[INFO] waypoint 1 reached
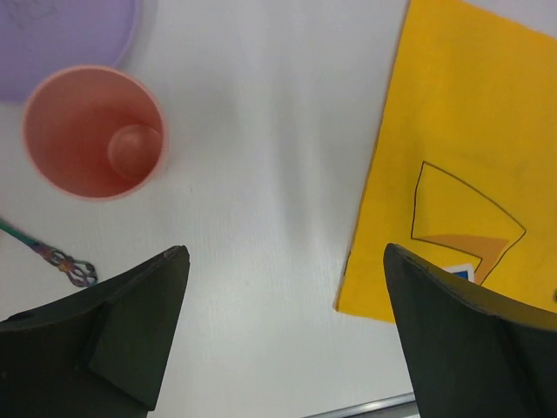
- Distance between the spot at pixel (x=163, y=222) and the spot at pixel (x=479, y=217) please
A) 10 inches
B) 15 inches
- B)
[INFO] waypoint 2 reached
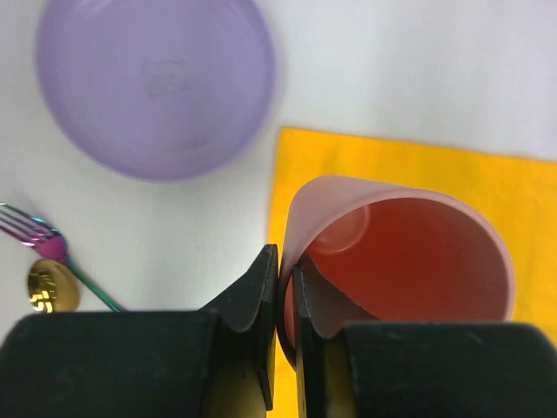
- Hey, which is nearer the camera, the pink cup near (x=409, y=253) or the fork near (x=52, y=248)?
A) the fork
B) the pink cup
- B)
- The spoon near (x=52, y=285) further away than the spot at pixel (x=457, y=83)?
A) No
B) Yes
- A)
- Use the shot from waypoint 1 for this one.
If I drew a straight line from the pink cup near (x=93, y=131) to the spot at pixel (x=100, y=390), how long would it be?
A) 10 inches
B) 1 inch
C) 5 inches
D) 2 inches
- A)
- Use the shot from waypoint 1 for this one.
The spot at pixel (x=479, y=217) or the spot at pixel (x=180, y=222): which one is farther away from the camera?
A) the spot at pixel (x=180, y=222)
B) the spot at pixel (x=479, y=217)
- B)
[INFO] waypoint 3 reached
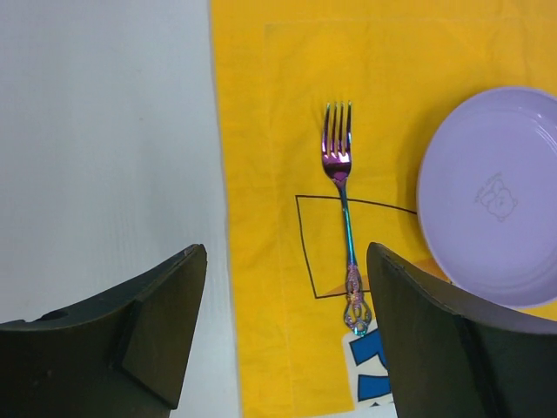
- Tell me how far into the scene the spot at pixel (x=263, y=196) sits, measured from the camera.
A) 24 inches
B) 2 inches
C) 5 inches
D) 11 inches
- D)
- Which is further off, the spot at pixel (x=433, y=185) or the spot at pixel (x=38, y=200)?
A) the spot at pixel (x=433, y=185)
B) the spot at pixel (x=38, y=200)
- A)
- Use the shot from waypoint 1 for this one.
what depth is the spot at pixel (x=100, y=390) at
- 3 inches
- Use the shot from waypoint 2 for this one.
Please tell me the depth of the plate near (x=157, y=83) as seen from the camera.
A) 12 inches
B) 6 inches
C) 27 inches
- A)
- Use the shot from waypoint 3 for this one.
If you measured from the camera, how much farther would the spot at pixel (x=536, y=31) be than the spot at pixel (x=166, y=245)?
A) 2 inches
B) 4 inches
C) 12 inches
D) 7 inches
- A)
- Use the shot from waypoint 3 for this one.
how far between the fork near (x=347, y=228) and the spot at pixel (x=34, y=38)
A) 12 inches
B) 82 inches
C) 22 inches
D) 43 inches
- A)
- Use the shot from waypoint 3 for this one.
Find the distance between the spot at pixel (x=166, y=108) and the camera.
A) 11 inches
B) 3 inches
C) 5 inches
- A)
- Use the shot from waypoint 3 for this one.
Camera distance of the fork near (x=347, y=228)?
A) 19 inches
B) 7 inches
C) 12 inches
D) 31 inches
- C)
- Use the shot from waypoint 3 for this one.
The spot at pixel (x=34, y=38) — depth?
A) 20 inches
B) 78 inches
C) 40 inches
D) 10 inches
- D)
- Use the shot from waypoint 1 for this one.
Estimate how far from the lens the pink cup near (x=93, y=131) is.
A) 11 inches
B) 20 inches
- A)
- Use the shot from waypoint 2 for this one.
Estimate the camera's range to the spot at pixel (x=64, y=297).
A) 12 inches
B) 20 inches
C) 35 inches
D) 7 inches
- A)
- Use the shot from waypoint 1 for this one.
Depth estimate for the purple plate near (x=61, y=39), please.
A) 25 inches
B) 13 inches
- B)
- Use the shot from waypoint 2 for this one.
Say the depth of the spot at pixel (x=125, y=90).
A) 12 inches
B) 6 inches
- A)
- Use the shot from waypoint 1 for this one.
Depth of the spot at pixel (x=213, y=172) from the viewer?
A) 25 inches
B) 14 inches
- B)
